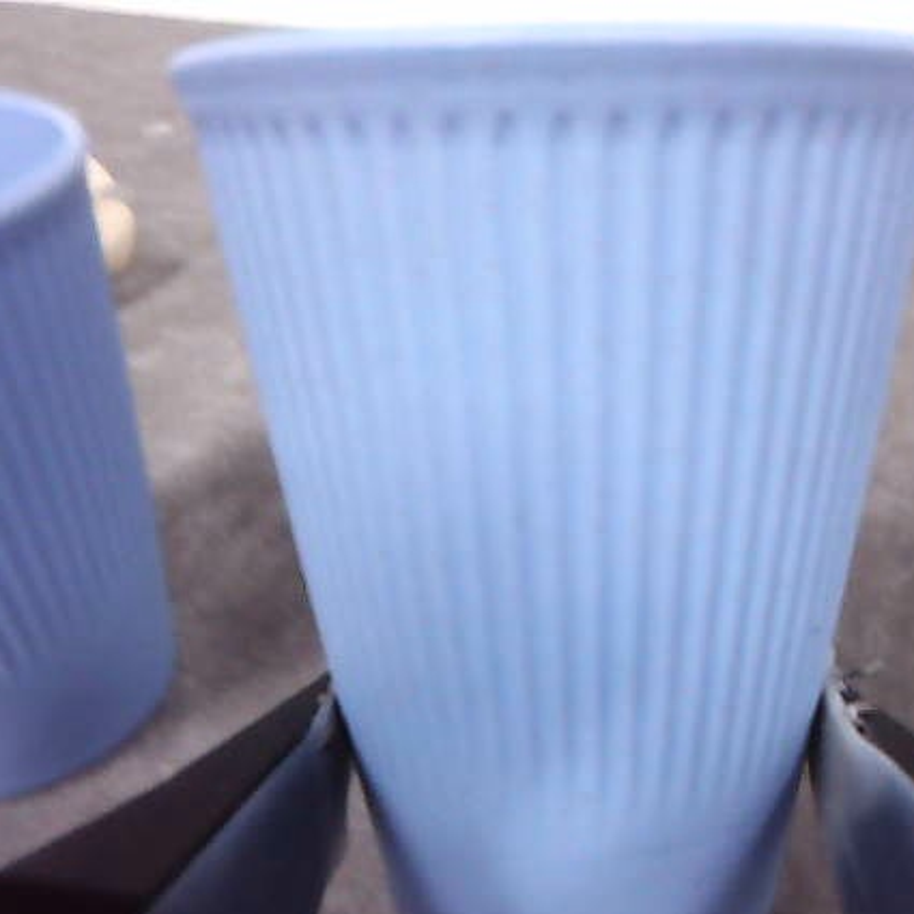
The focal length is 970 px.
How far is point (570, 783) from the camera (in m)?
0.097
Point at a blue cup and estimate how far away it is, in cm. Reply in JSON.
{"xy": [24, 646], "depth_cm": 15.6}
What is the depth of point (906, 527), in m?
0.235
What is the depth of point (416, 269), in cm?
7.1
